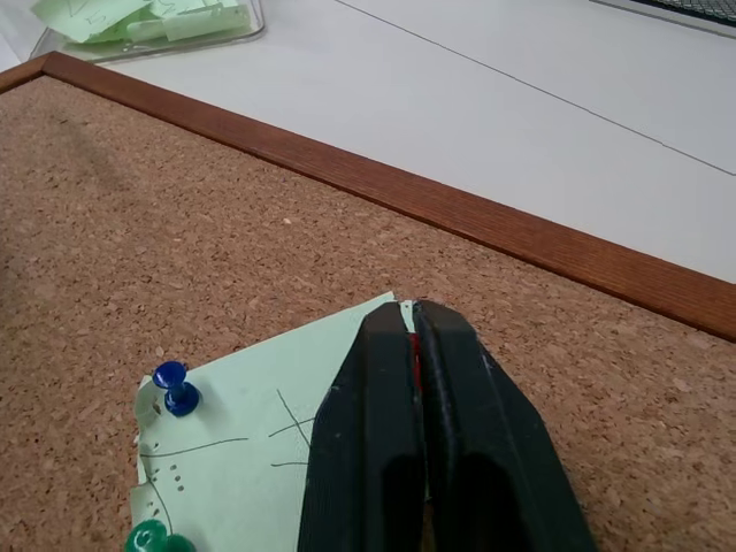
Checking: how far is the green pushpin seen at [151, 536] from the blue pushpin seen at [173, 386], in m?
Answer:
About 0.028 m apart.
Okay, how far behind the green pushpin seen at [151, 536] does the spot at [158, 106] sit, in m?
Answer:
Roughly 0.117 m.
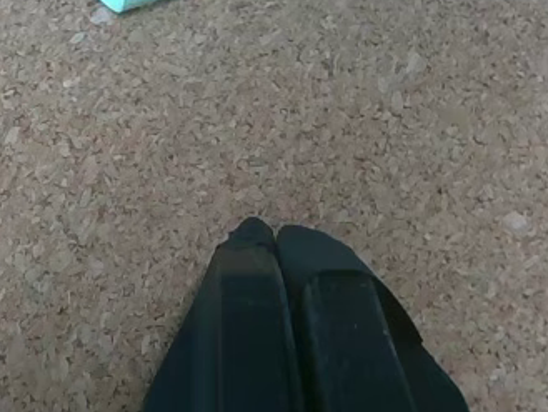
Checking: how far is the spot at [59, 147] from the spot at [4, 384], in m?
Answer:
About 0.041 m apart.
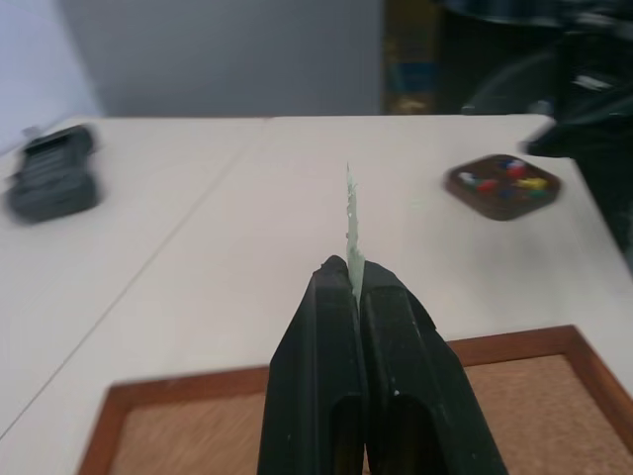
Checking: how far is the spot at [343, 344] from the tray seen at [458, 184], in m?
Answer:
About 0.350 m apart.
